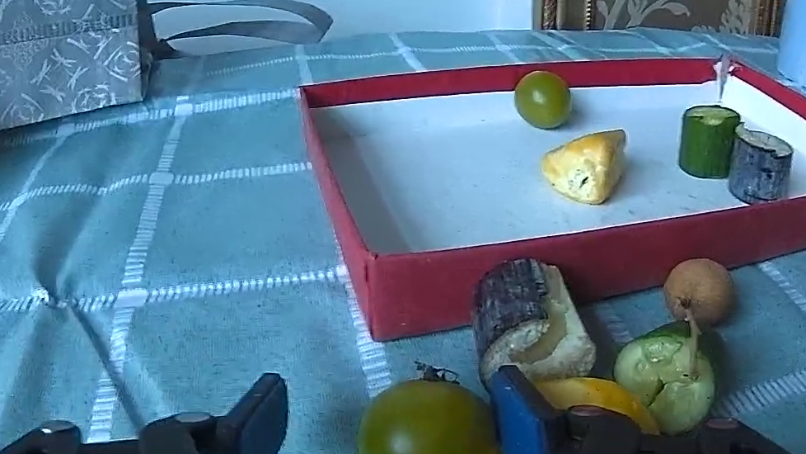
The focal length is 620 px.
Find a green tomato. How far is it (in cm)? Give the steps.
Location: (541, 97)
Edge pixels: (543, 70), (543, 129)
Apparent size = 129 - 70 = 59 px
Physical size ≈ 3.5 cm
Depth = focal length * physical size / apparent size = 620 * 3.5 / 59 = 36.8 cm
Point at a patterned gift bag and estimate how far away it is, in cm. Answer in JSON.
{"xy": [12, 41], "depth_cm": 36.9}
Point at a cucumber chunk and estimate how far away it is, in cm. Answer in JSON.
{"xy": [706, 142], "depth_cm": 29.6}
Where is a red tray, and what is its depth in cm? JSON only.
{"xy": [637, 258], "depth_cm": 21.1}
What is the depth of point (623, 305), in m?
0.22
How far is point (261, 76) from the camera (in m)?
0.46
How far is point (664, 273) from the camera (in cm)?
22.1
